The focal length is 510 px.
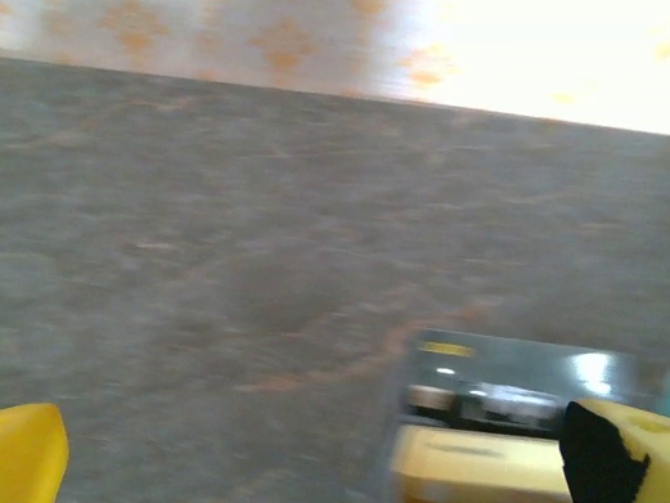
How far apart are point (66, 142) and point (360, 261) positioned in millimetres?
253

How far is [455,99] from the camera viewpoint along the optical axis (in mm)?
518

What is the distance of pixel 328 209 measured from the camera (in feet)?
1.273

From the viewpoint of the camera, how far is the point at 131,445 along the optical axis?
25.0 centimetres

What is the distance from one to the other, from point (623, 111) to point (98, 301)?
0.528 m

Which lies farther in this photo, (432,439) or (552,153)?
(552,153)

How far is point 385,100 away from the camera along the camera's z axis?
505mm

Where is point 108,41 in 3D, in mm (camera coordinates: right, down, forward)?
(-216, -200, 463)

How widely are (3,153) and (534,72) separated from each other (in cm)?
47.7

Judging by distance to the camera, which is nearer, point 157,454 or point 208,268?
point 157,454

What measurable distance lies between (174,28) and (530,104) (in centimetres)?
36.0

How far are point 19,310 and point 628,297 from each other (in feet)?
1.344

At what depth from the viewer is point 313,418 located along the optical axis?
27.7cm

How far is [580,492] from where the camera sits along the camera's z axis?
0.091 meters

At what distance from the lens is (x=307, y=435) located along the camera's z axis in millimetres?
271

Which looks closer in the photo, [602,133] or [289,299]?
[289,299]

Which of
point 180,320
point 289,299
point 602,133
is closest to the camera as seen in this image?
point 180,320

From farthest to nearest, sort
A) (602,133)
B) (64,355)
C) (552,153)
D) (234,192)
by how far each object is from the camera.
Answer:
(602,133), (552,153), (234,192), (64,355)

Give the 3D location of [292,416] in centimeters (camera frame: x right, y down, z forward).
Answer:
(-2.3, 9.0, 27.6)

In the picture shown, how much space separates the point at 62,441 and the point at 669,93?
60.7 centimetres

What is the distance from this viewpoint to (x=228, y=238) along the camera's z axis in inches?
13.84

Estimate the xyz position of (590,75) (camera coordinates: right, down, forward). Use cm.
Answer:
(24.9, -17.2, 50.4)

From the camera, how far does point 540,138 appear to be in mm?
507
